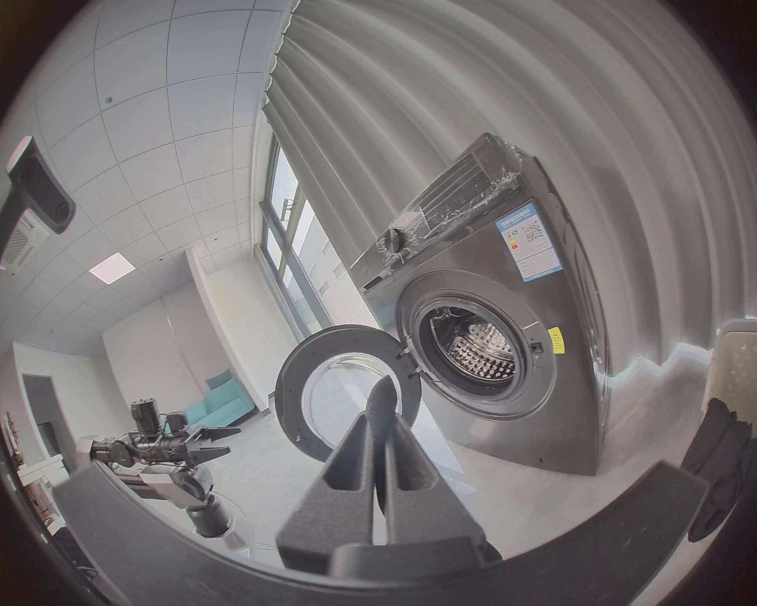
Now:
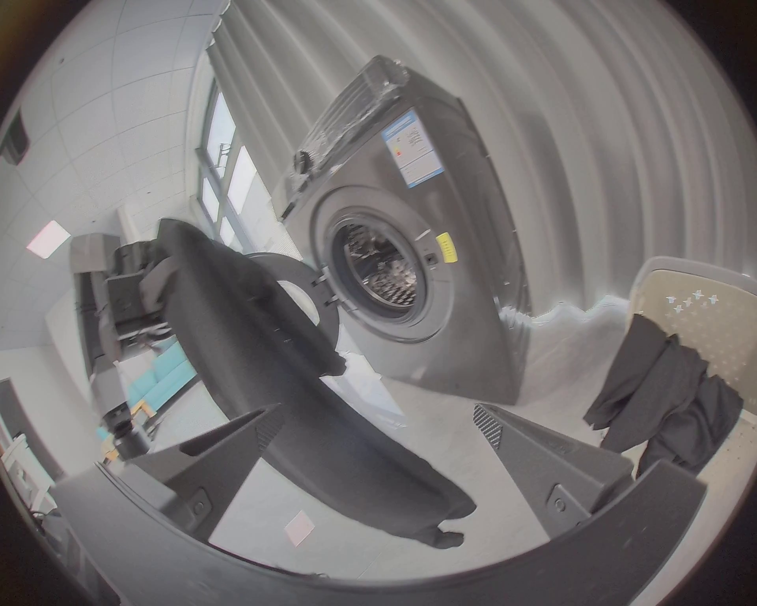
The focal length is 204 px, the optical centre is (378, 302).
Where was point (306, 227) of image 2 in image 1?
[394, 302]
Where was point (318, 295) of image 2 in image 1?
[403, 368]
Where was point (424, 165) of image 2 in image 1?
[543, 261]
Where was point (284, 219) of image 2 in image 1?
[367, 289]
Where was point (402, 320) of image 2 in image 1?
[493, 397]
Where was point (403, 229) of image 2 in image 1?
[509, 317]
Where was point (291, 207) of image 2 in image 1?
[377, 280]
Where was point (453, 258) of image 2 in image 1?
[561, 350]
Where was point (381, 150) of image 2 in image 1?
[494, 240]
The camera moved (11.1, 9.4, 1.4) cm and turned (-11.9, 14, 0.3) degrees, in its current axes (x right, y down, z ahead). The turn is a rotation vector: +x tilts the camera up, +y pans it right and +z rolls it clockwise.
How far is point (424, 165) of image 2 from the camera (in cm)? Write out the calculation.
Same point in image 1: (543, 261)
Lens distortion: too large to triangulate
Depth ≈ 28.3 cm
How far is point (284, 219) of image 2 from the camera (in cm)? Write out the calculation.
Same point in image 1: (367, 289)
Lens distortion: too large to triangulate
Depth ≈ 61.5 cm
